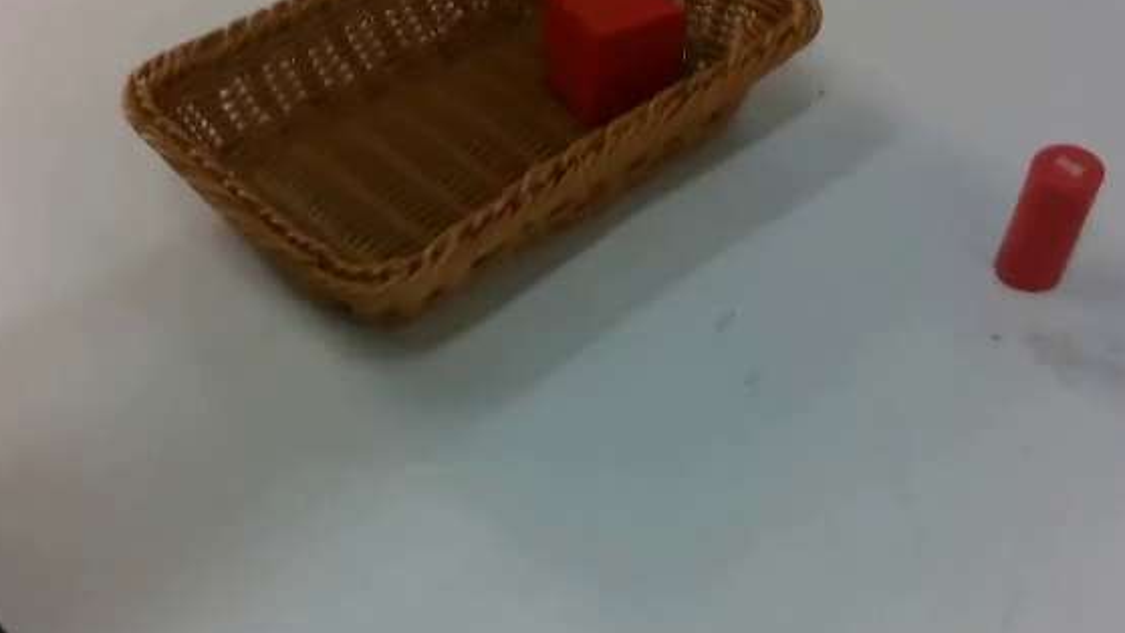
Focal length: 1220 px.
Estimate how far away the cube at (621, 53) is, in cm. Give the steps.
Real span ≈ 6.7 cm
Edges: (545, 53), (682, 53)
Span in pixels = 682 - 545 = 137 px
Distance = focal length * real span / span in pixels = 1220 * 6.7 / 137 = 59.7 cm
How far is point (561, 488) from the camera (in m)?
0.490
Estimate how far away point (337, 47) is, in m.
0.610
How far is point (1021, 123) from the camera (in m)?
0.621
